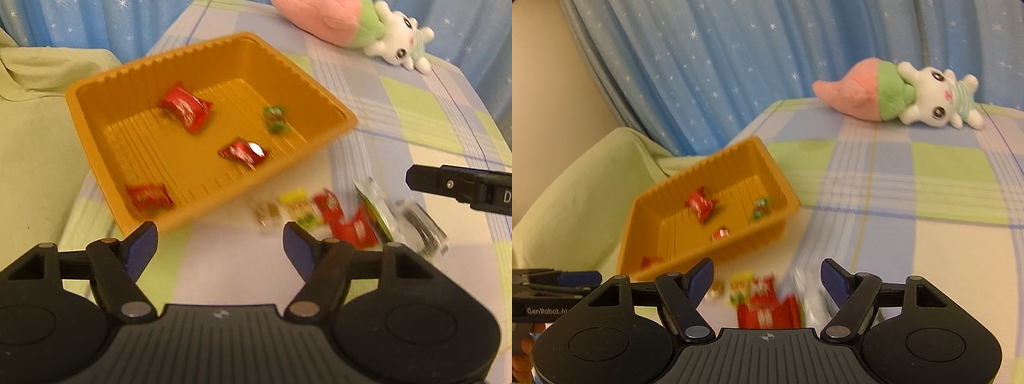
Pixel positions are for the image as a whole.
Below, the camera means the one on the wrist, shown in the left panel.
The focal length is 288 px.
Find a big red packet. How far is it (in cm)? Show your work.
Position in the image: (186, 107)
Endpoints: (165, 96), (206, 121)
Apparent span = √((206 − 165)² + (121 − 96)²) = 48 px
Real span ≈ 5.9 cm
Distance = focal length × real span / apparent span = 288 × 5.9 / 48 = 35.4 cm
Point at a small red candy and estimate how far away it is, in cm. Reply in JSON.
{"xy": [243, 153], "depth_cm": 31.7}
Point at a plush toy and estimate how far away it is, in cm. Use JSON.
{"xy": [355, 15], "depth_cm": 45.2}
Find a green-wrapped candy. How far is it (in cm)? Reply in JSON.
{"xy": [275, 119], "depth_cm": 35.8}
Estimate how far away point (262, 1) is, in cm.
70.4
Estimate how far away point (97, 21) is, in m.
0.840
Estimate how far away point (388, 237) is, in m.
0.260
